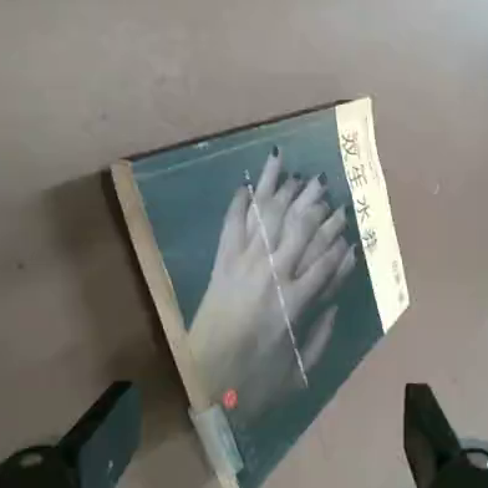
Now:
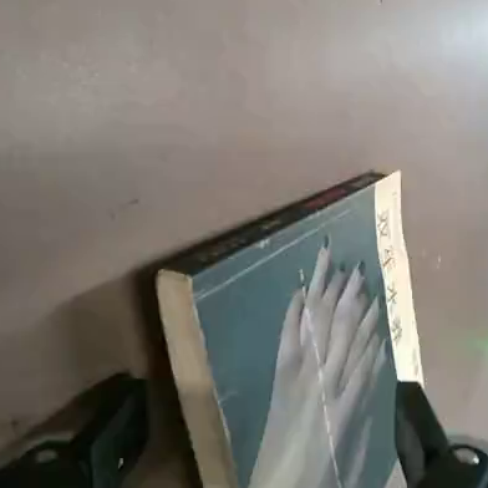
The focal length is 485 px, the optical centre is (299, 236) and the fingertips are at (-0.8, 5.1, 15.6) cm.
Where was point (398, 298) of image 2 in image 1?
[372, 211]
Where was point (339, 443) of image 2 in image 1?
[296, 318]
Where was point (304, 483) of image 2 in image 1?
[253, 339]
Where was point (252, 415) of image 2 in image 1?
[194, 273]
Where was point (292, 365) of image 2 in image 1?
[237, 245]
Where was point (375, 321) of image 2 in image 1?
[340, 227]
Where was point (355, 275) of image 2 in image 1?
[314, 184]
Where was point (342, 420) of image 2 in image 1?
[300, 301]
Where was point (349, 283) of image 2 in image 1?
[306, 189]
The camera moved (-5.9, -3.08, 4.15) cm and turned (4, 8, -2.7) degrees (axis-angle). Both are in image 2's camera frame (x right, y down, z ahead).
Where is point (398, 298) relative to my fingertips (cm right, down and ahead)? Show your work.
Same point in image 1: (372, 211)
Lens distortion: small
With the camera's turn undone = (372, 211) rotated by (-4, -8, 2.7) degrees = (304, 247)
Shift in x = 304 - 398 = -94 px
Pixels from centre = 304 - 299 = 5 px
Depth = (focal length * move right - pixels from centre * move ahead) / shift = (485 * (-5.9) - 5 * 4.15) / (-94) = (-2861.5 - 20.75) / (-94) = -2882.25 / (-94) = 30.7 cm
Right of the camera = (x - centre x) * depth / focal length = (398 - 299) * 30.7 / 485 = 6.3 cm
Down from the camera = (y - centre y) * depth / focal length = (298 - 236) * 30.7 / 485 = 3.9 cm
From the fingertips = (right, down, depth) - fingertips = (6.3, 3.9, 30.7) - (-0.8, 5.1, 15.6) = (7.1, -1.2, 15.1) cm
Between the fingers? no
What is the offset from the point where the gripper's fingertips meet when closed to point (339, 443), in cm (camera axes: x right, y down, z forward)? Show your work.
Same point in image 1: (296, 318)
Lens distortion: small
With the camera's turn undone = (296, 318) rotated by (-4, -8, 2.7) degrees = (222, 353)
Shift in x = 222 - 339 = -117 px
Pixels from centre = 222 - 299 = -77 px
Depth = (focal length * move right - pixels from centre * move ahead) / shift = (485 * (-5.9) - (-77) * 4.15) / (-117) = (-2861.5 - (-319.55)) / (-117) = -2541.95 / (-117) = 21.7 cm
Right of the camera = (x - centre x) * depth / focal length = (339 - 299) * 21.7 / 485 = 1.8 cm
Down from the camera = (y - centre y) * depth / focal length = (443 - 236) * 21.7 / 485 = 9.3 cm
From the fingertips = (right, down, depth) - fingertips = (1.8, 9.3, 21.7) - (-0.8, 5.1, 15.6) = (2.6, 4.2, 6.1) cm
Between the fingers? no
